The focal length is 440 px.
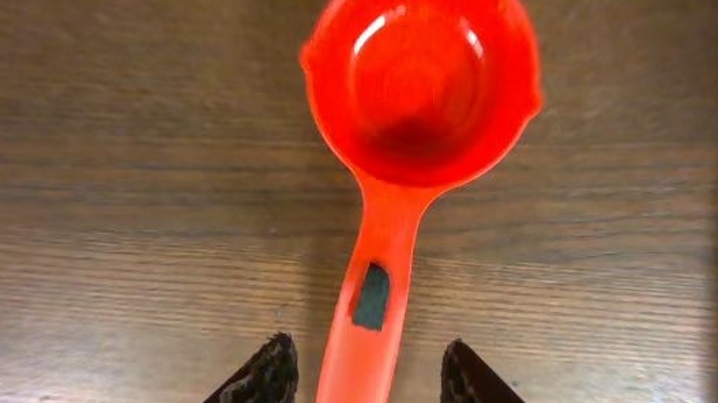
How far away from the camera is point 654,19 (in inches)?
5.55

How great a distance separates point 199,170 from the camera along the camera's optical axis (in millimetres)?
147

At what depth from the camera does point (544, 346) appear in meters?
0.143

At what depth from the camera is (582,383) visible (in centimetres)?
14.2

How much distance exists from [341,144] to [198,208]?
5.6 centimetres

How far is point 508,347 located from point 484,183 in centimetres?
5.5

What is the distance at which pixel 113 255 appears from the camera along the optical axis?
0.148 meters

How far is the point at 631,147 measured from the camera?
142mm

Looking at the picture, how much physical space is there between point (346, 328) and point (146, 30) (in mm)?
115

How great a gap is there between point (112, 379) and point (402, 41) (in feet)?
0.471

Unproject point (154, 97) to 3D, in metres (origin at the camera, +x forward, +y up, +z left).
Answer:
(0.147, 0.034, 0.067)

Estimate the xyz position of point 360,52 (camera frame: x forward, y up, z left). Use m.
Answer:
(0.131, 0.044, -0.001)

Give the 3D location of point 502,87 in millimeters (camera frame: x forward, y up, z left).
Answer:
(125, 32, -41)

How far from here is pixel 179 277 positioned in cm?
14.7

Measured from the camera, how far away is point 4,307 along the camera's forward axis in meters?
0.149

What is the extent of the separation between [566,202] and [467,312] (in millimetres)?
49

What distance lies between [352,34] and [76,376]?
0.141m

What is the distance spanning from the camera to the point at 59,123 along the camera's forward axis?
14.8 centimetres
